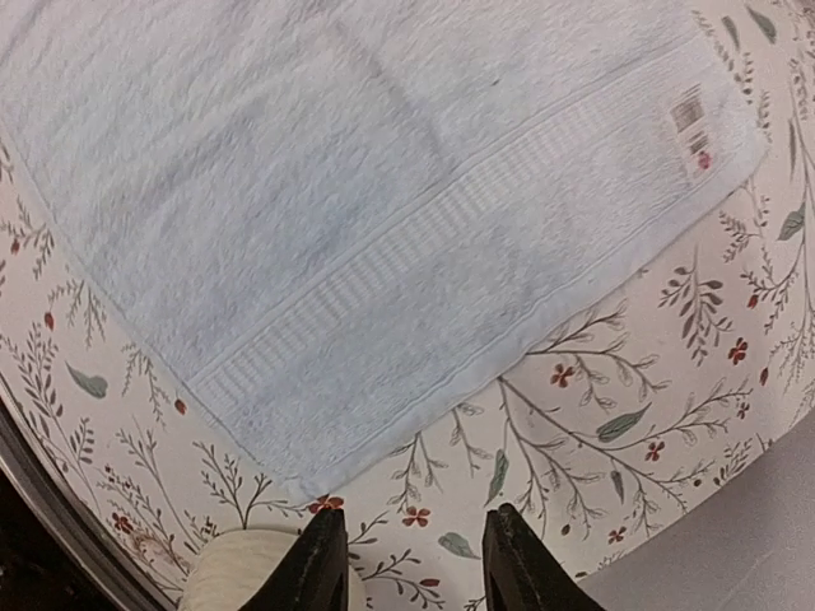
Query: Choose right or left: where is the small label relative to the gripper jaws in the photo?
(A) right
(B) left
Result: (A) right
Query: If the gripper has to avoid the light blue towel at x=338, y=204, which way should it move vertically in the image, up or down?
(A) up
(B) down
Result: (B) down
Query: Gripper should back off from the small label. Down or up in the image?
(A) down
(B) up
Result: (A) down
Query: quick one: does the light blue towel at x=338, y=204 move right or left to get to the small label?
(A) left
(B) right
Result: (B) right
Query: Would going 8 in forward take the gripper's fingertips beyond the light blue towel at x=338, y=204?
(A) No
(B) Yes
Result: (B) Yes
